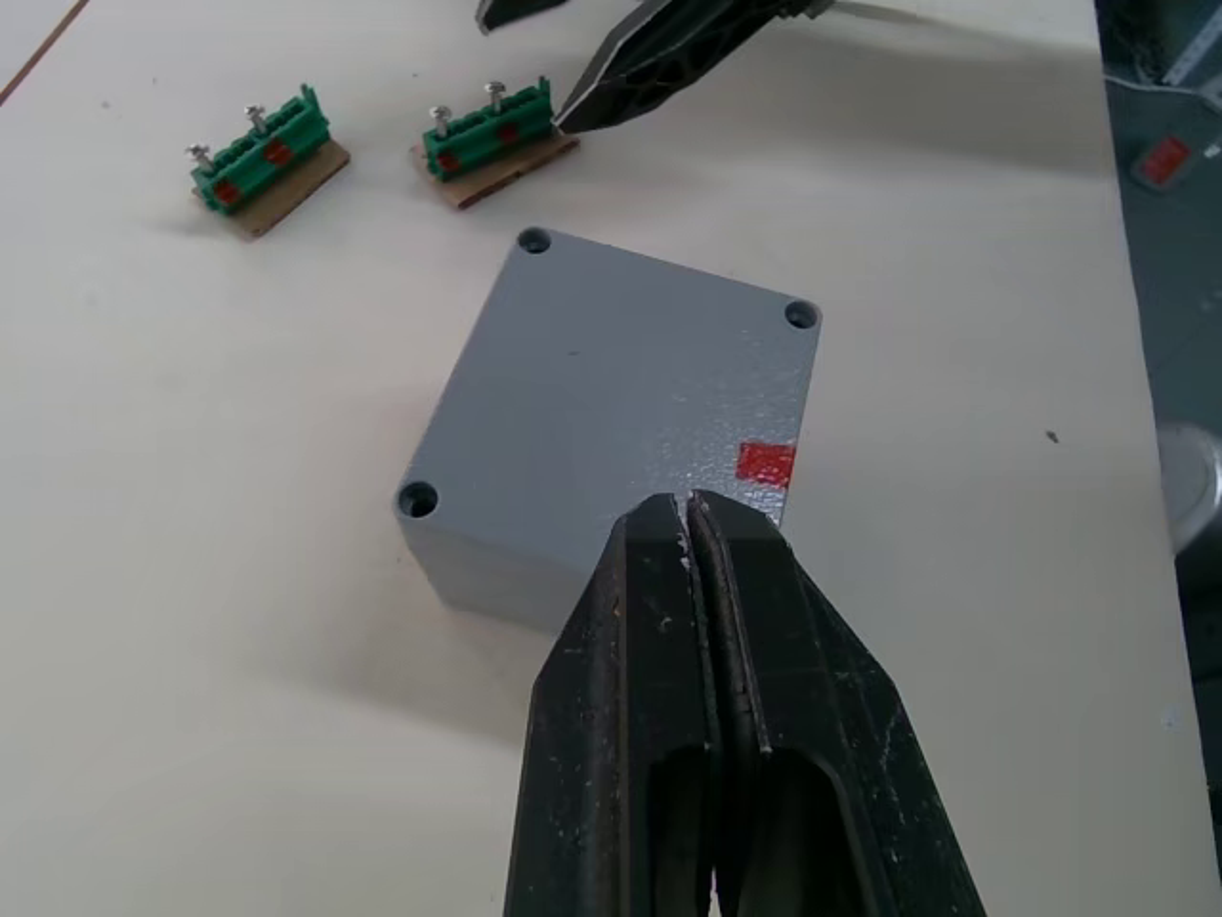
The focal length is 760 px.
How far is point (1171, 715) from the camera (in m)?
0.19
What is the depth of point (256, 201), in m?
0.23
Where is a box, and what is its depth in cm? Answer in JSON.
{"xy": [613, 423], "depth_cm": 15.0}
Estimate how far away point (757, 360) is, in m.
0.16
